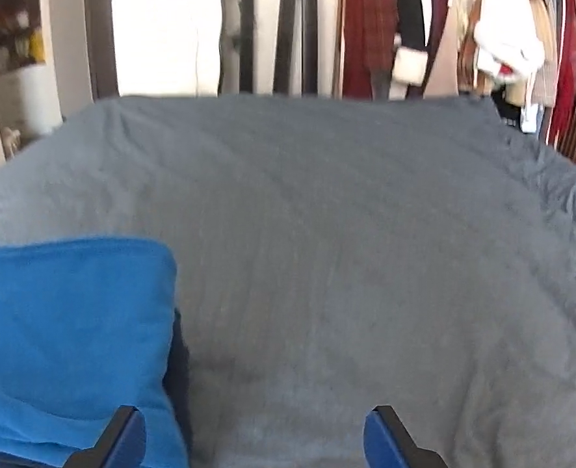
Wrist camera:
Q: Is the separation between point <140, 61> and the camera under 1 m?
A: nope
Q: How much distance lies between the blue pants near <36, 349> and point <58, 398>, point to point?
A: approx 0.04 m
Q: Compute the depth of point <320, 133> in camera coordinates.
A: 0.97 m.
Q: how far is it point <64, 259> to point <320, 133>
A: 0.80 m or so.
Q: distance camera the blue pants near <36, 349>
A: 0.20 m from the camera.
